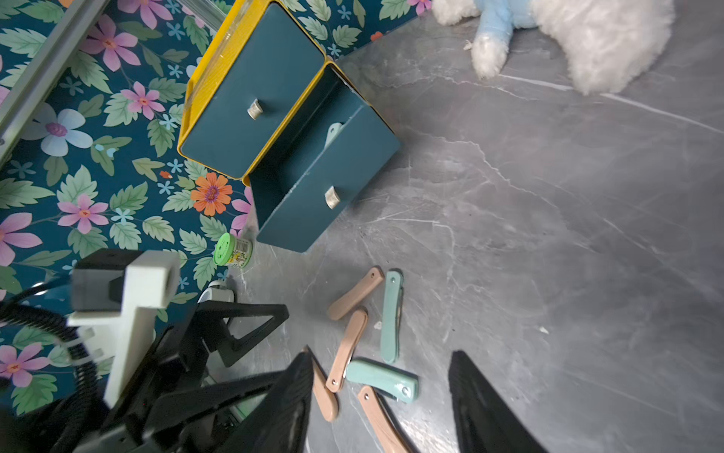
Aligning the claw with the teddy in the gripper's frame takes 199 millimetres to the right and 123 millimetres up.
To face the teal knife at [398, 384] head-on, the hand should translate 26 millimetres to the right and 183 millimetres down.
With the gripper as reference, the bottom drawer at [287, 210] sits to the left.
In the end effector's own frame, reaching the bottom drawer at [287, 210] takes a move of 96 millimetres to the left, 27 millimetres down and 191 millimetres forward.
